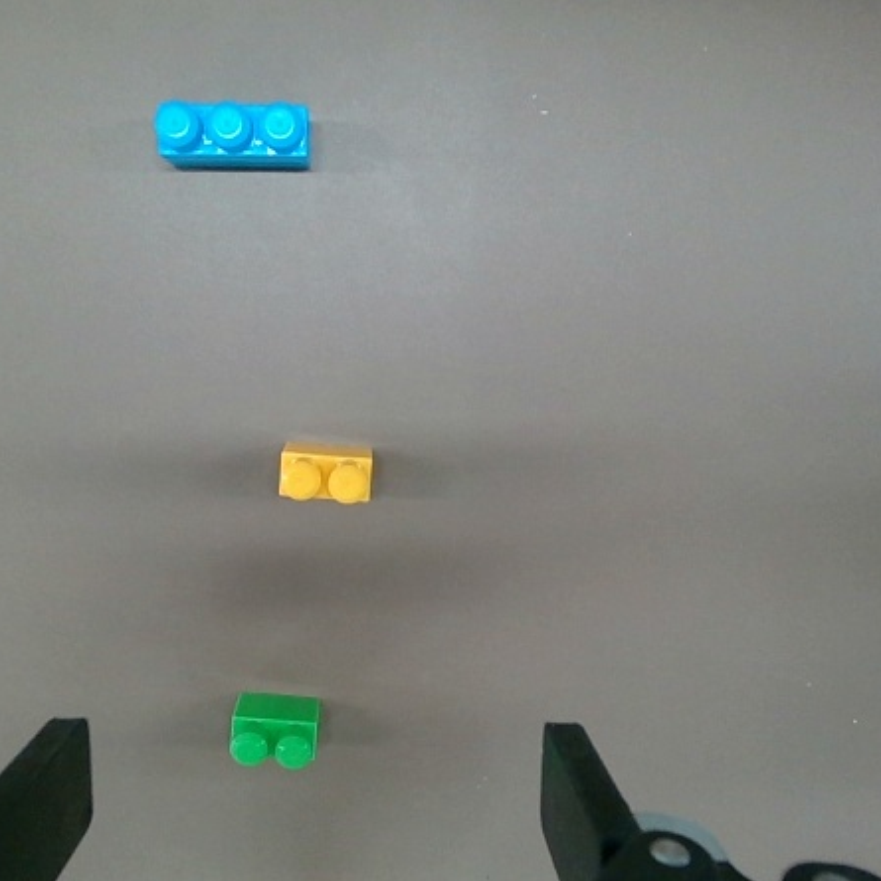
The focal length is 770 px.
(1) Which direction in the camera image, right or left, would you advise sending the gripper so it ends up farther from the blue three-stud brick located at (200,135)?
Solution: right
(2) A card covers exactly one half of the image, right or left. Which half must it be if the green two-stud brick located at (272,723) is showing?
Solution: right
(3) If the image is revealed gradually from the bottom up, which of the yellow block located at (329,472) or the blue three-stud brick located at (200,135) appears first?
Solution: the yellow block
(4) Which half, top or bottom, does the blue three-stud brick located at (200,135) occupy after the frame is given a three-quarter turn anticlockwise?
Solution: top
